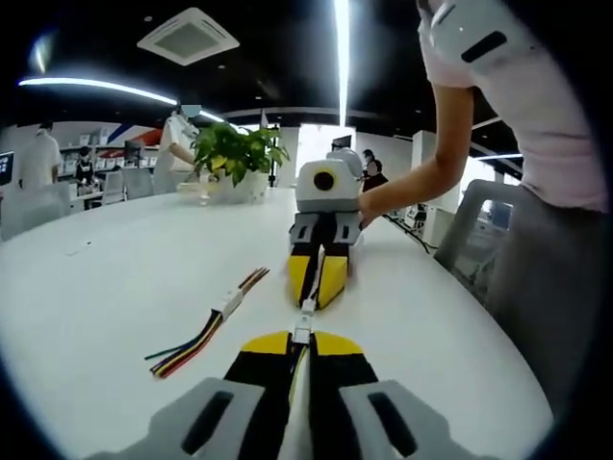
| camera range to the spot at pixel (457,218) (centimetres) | 29 |
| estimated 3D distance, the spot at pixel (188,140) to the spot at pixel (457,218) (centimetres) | 161 |
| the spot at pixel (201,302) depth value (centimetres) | 15 |
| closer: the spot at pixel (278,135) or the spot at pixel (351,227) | spot at pixel (351,227) |
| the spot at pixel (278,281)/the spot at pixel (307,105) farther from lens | spot at pixel (307,105) |
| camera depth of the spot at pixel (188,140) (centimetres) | 121 |
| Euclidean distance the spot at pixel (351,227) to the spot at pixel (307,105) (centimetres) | 495 |
